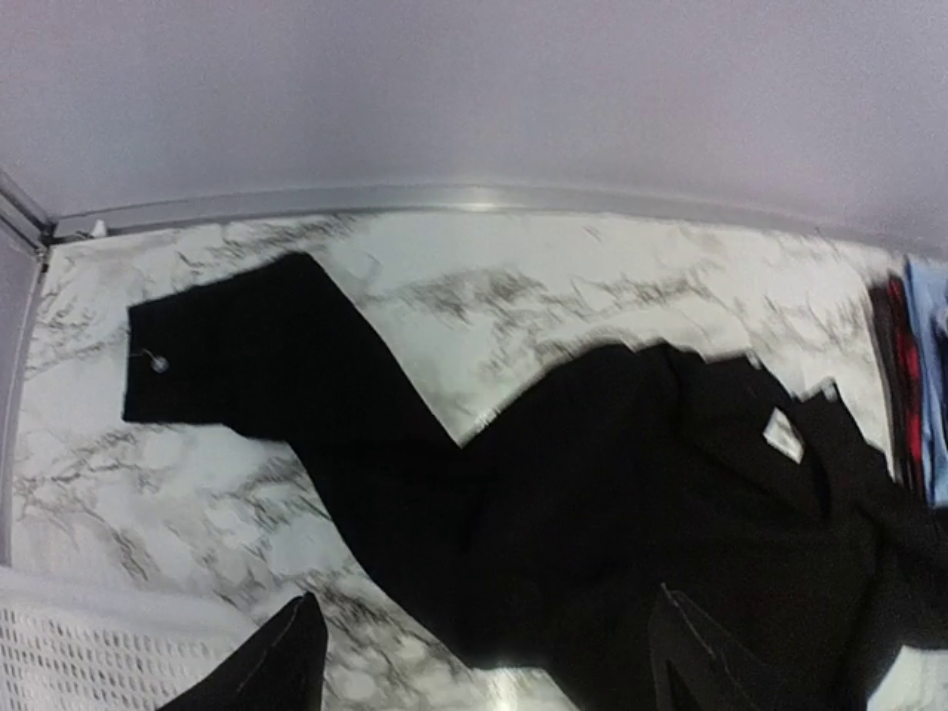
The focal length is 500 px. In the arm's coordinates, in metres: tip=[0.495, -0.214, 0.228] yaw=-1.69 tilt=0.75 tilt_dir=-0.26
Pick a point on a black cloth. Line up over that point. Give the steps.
Black cloth: at (630, 477)
Going straight down, the gripper lands at: (449, 558)
Error right in the image ≈ 0.117 m
Error up in the image ≈ 0.046 m
Image right, in the arm's axes = (cos(yaw), sin(yaw)) = (cos(-1.69), sin(-1.69)) = (-0.119, -0.993)
Image up, in the arm's axes = (-sin(yaw), cos(yaw)) = (0.993, -0.119)
Move = error right × image right + error up × image up = 0.117 × (-0.119, -0.993) + 0.046 × (0.993, -0.119) = (0.032, -0.122) m
Goal = tip + move = (0.495, -0.214) + (0.032, -0.122) = (0.527, -0.336) m
Length of the move = √(0.032² + (-0.122)²) = 0.126 m
Lined up before the move (within 0.02 m)? 0.126 ≥ 0.02, so no
